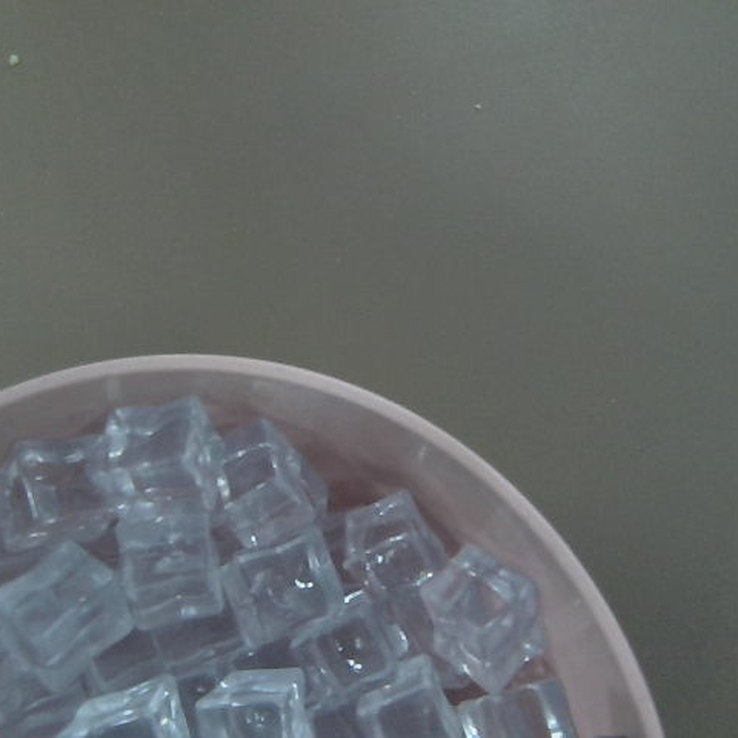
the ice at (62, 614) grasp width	3 centimeters
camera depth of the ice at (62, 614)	17 centimeters
